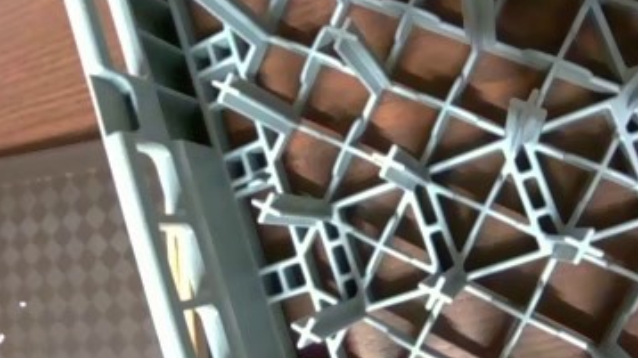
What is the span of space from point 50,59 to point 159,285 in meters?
0.227

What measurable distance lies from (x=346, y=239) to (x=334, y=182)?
0.031m

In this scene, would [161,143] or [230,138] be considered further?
[230,138]

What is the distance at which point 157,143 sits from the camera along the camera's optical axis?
0.270 meters

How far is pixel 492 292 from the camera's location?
0.278 metres

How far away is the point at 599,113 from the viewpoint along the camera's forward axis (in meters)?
0.271

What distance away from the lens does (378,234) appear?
0.298m

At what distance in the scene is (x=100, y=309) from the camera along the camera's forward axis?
35.2cm

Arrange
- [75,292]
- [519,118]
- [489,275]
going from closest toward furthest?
[519,118] < [489,275] < [75,292]

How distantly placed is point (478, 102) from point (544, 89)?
0.031m

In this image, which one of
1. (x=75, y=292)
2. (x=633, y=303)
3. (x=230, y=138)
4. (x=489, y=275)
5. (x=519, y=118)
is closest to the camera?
(x=519, y=118)

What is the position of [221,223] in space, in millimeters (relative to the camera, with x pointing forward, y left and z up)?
(295, 50, -23)

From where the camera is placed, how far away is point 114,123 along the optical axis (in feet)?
0.838

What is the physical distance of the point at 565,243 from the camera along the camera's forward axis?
0.750 ft

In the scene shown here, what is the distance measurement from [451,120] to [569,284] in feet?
0.316

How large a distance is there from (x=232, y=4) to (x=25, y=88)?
0.194 metres

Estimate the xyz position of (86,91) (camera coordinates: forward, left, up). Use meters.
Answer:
(0.375, 0.151, 0.056)

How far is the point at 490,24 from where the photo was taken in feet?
0.849

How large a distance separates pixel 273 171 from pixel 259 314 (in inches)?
2.99

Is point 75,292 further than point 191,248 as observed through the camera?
Yes

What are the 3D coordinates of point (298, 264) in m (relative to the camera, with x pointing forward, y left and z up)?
(0.308, 0.011, -0.046)

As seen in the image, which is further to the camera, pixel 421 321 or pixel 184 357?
pixel 421 321

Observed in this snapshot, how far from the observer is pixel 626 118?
0.866 ft
